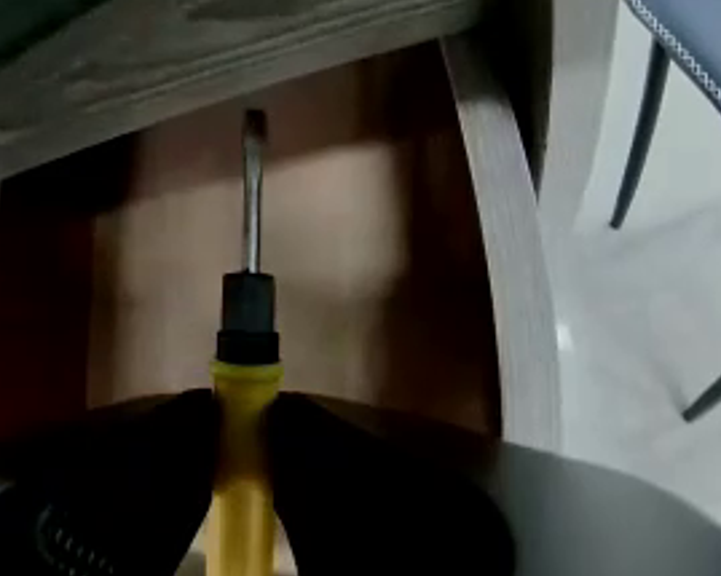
Judging by eye, the screwdriver at column 237, row 483 is 4.2in from the camera.
A straight line from the screwdriver at column 237, row 483 to the open drawer at column 499, row 271 would be 3.4in long.
The point at column 333, row 229 sits 5.3in from the camera.
Of the point at column 456, row 387 and the point at column 111, row 28, the more remote from the camera is the point at column 456, row 387.
The point at column 481, row 405 is at a depth of 4.6in.
The point at column 422, row 218 has a depth from the camera of 4.9in.
